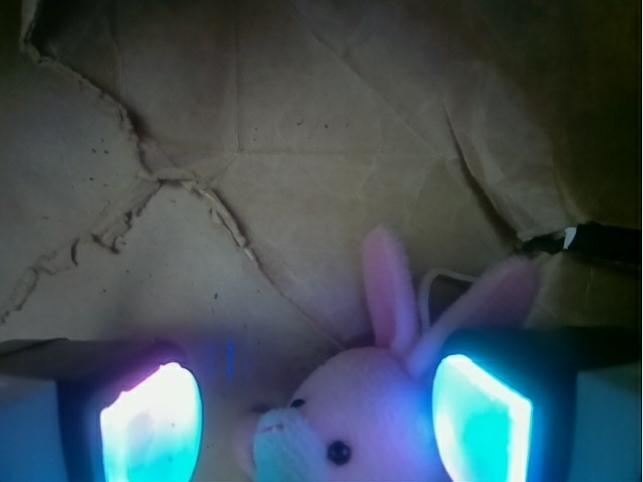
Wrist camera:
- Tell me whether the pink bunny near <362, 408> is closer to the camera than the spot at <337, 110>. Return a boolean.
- true
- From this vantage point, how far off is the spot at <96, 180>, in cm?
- 8.6 centimetres
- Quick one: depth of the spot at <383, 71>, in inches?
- 3.9 inches
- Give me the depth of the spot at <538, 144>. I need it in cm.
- 8.4 centimetres
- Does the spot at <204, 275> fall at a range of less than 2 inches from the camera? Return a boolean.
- false
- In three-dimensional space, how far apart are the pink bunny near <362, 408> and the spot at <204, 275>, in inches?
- 2.0 inches
